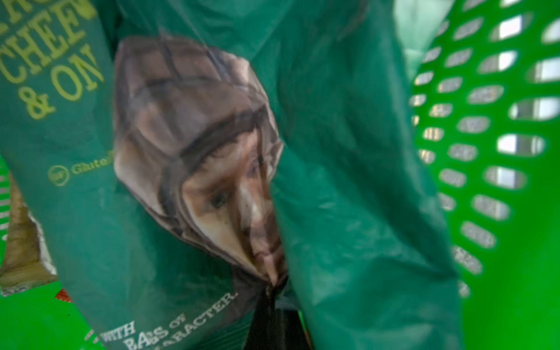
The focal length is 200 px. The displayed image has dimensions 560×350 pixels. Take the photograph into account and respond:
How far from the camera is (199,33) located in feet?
0.236

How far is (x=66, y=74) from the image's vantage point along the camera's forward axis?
72mm

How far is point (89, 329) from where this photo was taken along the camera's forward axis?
0.135m

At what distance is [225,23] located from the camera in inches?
2.78

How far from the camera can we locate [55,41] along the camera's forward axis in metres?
0.070

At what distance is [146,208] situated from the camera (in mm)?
78

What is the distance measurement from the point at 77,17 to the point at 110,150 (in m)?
0.045

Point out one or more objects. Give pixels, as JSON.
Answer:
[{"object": "basket", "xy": [509, 212]}, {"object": "dark green bag", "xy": [348, 181]}]

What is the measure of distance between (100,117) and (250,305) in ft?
0.309

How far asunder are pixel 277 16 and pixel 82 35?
0.231 ft

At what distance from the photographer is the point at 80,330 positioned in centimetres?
13.3

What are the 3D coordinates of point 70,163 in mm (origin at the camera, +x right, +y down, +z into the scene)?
(-79, -5, 76)

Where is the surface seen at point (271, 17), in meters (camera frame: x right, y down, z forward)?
(-0.001, -0.054, 0.069)

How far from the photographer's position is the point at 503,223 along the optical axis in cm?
7.5
